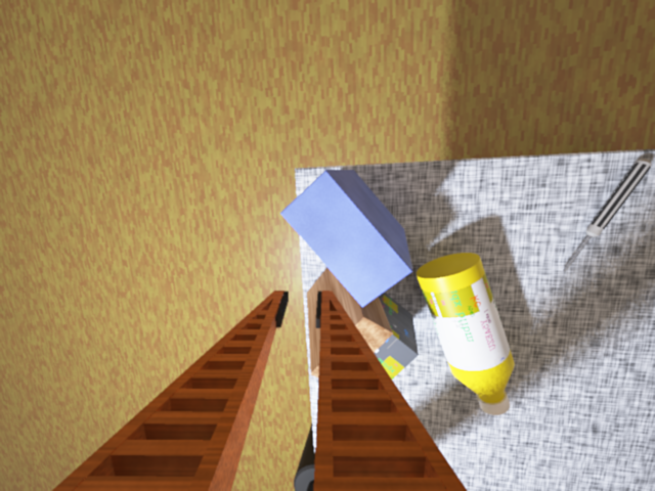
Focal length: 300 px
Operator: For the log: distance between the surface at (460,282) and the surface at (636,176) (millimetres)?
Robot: 186
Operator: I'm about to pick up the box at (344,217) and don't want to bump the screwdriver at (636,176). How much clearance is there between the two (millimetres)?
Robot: 164
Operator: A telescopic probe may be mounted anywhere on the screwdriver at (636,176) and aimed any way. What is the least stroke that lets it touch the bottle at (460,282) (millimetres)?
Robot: 78
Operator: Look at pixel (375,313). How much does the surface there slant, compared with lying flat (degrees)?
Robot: 90
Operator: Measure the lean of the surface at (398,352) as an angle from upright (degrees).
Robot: 90
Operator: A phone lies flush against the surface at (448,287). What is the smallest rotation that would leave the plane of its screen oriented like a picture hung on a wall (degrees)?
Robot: 77
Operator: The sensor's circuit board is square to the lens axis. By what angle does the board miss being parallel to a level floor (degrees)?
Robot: 18
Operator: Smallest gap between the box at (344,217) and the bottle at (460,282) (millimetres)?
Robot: 40
